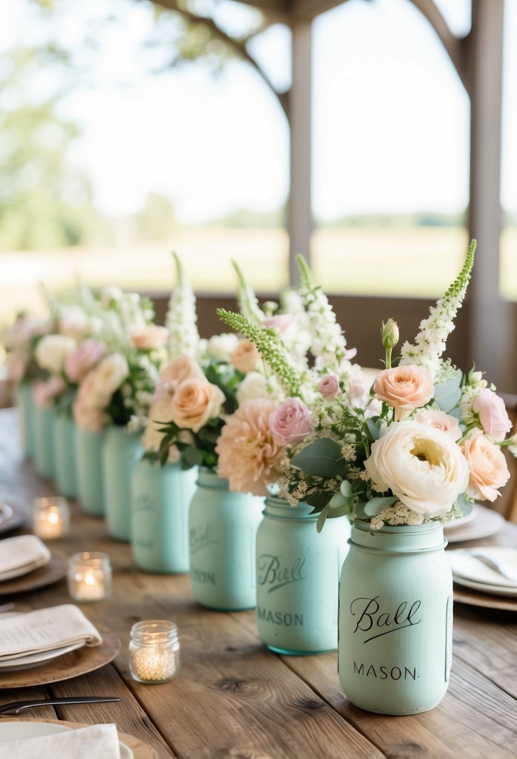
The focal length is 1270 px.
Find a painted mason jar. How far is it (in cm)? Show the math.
Pixel: (396, 618)
Opposite edges: (393, 713), (397, 526)
Apparent size = √((397 − 393)² + (713 − 526)²) = 187 px
Real size ≈ 16.7 cm
Depth = focal length × real size ÷ apparent size = 1270 × 16.7 ÷ 187 = 113.4 cm
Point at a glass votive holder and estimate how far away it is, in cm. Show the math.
Pixel: (154, 651)
Opposite edges: (152, 684), (156, 619)
Apparent size = √((156 − 152)² + (684 − 619)²) = 65 px
Real size ≈ 6.2 cm
Depth = focal length × real size ÷ apparent size = 1270 × 6.2 ÷ 65 = 121.1 cm
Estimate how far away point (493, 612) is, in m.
1.39
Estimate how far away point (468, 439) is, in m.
1.14
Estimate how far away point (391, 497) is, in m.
1.11
